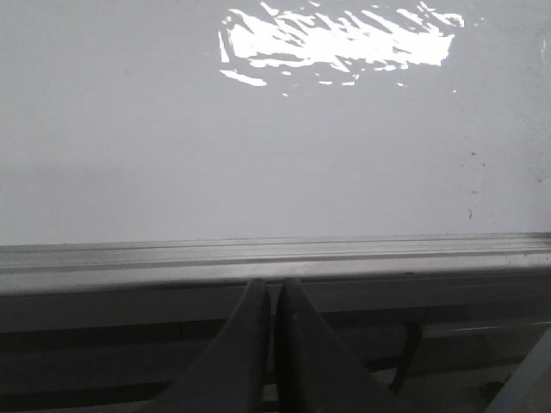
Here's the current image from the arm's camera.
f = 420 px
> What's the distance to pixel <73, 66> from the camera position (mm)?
It's about 191 mm away.
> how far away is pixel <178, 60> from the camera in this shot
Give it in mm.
Estimated at 200 mm.
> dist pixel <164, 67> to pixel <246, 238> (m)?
Somewhere around 0.089 m.
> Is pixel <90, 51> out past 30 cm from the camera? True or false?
false
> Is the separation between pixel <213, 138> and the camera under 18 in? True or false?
true
